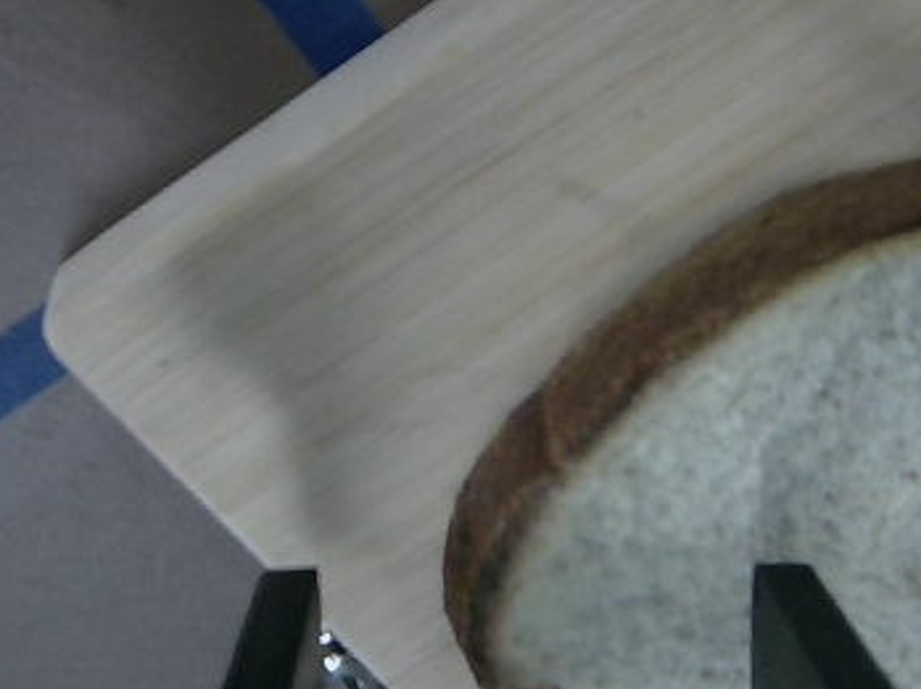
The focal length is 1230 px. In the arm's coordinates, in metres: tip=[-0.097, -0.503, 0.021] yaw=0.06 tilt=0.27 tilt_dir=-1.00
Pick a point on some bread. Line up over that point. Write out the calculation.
Bread: at (880, 386)
Where the gripper would land: (533, 629)
Gap right in the image ≈ 0.042 m
Gap up in the image ≈ 0.034 m
Image right, in the arm's axes = (cos(yaw), sin(yaw)) = (cos(0.06), sin(0.06)) = (0.998, 0.060)
Image up, in the arm's axes = (-sin(yaw), cos(yaw)) = (-0.060, 0.998)
Move = gap right * image right + gap up * image up = 0.042 * (0.998, 0.060) + 0.034 * (-0.060, 0.998) = (0.040, 0.036) m
Goal = tip + move = (-0.097, -0.503) + (0.040, 0.036) = (-0.057, -0.467) m
Length of the move = sqrt(0.040^2 + 0.036^2) = 0.054 m
Lined up before moving (within 0.02 m)? 0.054 >= 0.02, so no
